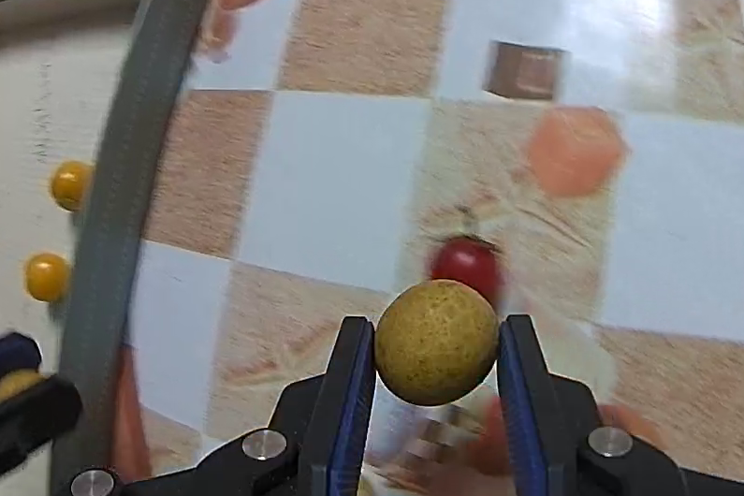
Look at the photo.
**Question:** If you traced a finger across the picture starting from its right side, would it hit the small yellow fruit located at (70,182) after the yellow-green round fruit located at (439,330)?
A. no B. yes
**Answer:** B. yes

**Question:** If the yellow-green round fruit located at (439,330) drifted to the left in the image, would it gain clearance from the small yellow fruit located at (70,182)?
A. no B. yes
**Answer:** A. no

